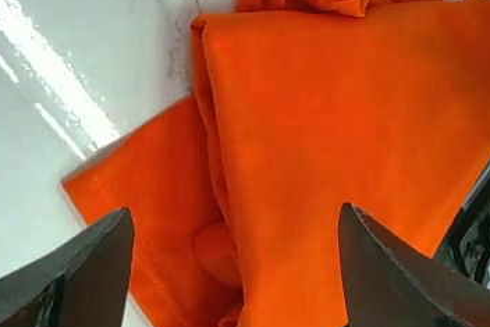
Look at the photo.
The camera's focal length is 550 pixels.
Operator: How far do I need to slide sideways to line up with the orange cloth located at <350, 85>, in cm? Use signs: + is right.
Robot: +5.4
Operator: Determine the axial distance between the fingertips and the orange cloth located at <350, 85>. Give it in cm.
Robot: 10.6
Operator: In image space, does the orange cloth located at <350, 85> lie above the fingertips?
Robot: yes
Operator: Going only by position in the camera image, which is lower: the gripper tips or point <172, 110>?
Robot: the gripper tips
